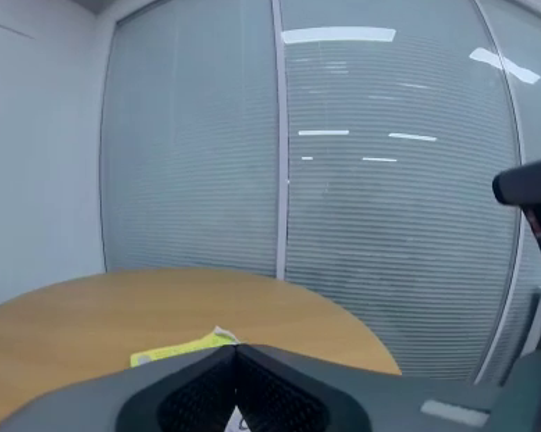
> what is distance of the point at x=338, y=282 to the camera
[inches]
32.9 inches, roughly.
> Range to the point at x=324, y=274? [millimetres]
Depth: 848 millimetres.
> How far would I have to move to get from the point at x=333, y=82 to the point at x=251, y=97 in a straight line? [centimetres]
It's about 36.0 centimetres.
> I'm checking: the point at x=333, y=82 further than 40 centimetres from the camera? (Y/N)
Y
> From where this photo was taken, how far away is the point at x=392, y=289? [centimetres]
About 79.5 centimetres from the camera.
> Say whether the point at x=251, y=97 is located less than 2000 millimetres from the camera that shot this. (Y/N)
Y
